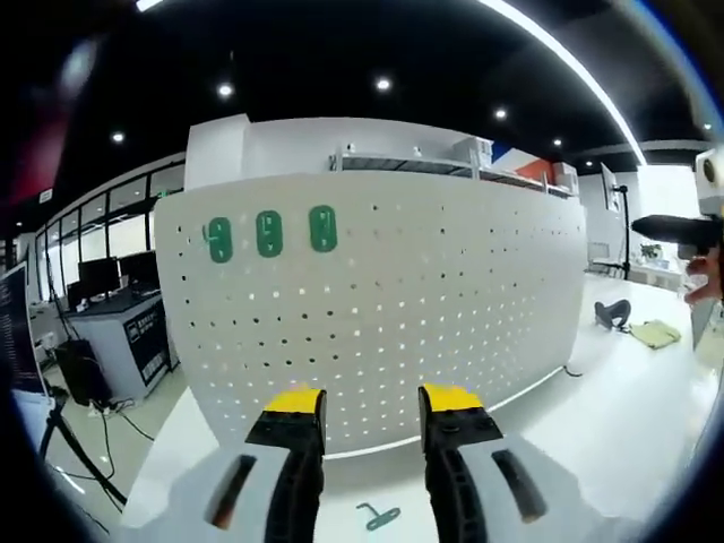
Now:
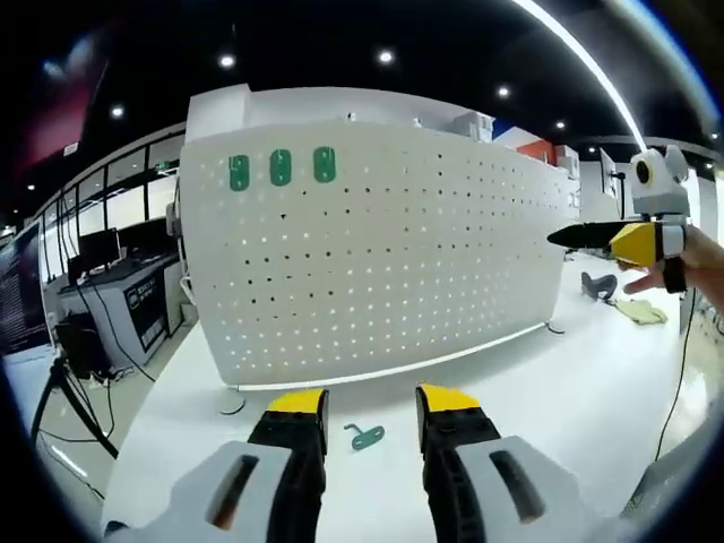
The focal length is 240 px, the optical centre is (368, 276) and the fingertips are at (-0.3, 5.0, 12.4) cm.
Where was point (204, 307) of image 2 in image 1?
[192, 372]
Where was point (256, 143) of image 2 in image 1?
[239, 201]
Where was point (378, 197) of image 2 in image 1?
[382, 262]
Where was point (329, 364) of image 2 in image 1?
[337, 432]
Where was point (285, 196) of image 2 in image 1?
[278, 268]
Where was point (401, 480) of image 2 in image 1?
out of view
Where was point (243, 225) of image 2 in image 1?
[230, 303]
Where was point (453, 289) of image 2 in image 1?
[465, 341]
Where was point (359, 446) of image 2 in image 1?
[373, 527]
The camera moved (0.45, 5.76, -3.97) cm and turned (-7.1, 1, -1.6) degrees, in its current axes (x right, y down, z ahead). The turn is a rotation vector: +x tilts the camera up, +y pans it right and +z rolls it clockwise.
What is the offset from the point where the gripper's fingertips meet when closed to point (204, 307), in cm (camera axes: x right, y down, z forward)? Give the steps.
Match in image 1: (192, 372)
Lens distortion: too large to triangulate
Depth by eye: about 26.7 cm
Right of the camera: about -22.2 cm
Down from the camera: about 4.1 cm
From the fingertips = (right, down, depth) - fingertips = (-22.2, 4.1, 26.7) - (-0.3, 5.0, 12.4) = (-21.9, -0.9, 14.3) cm
If I closed now, would that point be between the fingertips? no
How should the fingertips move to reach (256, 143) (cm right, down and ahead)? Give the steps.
Match in image 1: (239, 201)
Lens distortion: too large to triangulate
Depth by eye: about 22.9 cm
Right of the camera: about -13.3 cm
Down from the camera: about -15.9 cm
From the fingertips = (right, down, depth) - fingertips = (-13.3, -15.9, 22.9) - (-0.3, 5.0, 12.4) = (-13.0, -20.9, 10.5) cm
If I closed now, would that point be between the fingertips? no
